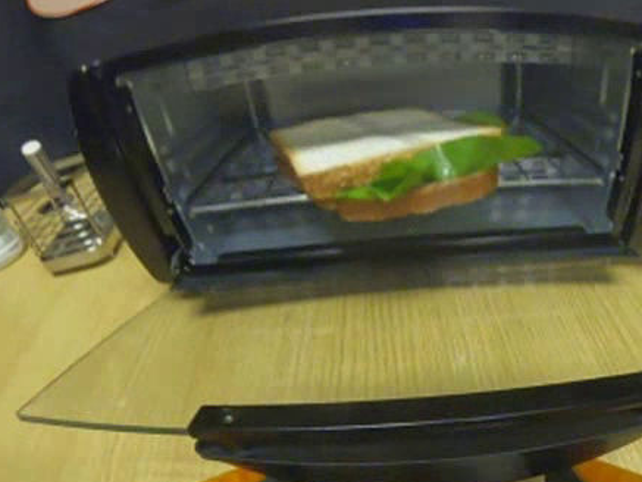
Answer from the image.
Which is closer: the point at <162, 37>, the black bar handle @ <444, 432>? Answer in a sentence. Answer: Between the point at <162, 37> and the black bar handle @ <444, 432>, the one that comes first in depth is the black bar handle @ <444, 432>.
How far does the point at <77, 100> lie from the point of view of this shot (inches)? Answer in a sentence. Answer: The estimated depth of the point at <77, 100> from the camera is 8.8 in.
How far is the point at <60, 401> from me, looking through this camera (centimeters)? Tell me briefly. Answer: The depth of the point at <60, 401> is 26.6 cm.
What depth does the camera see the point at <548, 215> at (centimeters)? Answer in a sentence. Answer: Along the camera's viewing axis, the point at <548, 215> is 27.6 cm out.
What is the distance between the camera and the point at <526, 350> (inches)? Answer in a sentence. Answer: In this image, the depth of the point at <526, 350> is roughly 9.3 in.
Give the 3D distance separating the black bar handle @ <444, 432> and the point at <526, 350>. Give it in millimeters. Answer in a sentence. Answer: Between the black bar handle @ <444, 432> and the point at <526, 350>, the distance is 160 mm.
